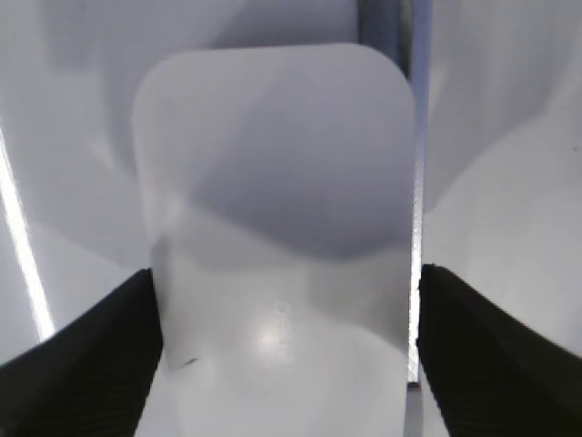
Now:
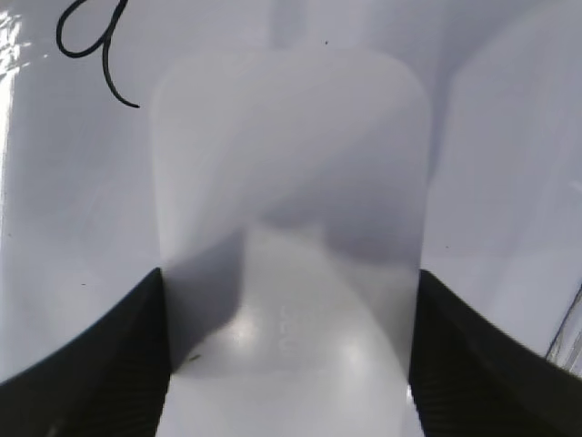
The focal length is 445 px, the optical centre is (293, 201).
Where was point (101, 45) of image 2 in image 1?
out of view
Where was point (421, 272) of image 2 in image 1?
on the gripper
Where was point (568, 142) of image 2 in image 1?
out of view
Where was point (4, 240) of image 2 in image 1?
out of view
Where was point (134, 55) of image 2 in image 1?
out of view
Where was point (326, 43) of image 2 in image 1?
out of view
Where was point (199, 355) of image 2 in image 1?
moved
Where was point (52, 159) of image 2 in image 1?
out of view
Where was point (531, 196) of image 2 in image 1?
out of view
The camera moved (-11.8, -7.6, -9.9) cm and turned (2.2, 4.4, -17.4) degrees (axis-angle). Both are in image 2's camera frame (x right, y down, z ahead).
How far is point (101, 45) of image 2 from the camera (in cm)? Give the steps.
In image 1: out of view, so can't triangulate
Depth by eye ≈ 19.0 cm
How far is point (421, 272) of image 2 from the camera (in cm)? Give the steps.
In image 1: it moves with the camera, so can't triangulate
Depth by eye ≈ 11.1 cm
